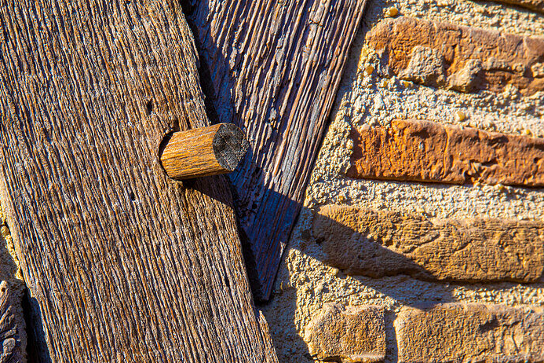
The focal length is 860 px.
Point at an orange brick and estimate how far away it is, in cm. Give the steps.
Pixel: (348, 334)
Edge pixels: (307, 333), (385, 335)
Span in pixels = √((385 - 307)² + (335 - 333)²) = 78 px
Actual span ≈ 6.6 cm
Depth = focal length × actual span / span in pixels = 860 × 6.6 / 78 = 72.8 cm
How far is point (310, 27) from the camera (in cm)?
75.8
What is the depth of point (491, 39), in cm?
81.0
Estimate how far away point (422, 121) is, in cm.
78.2
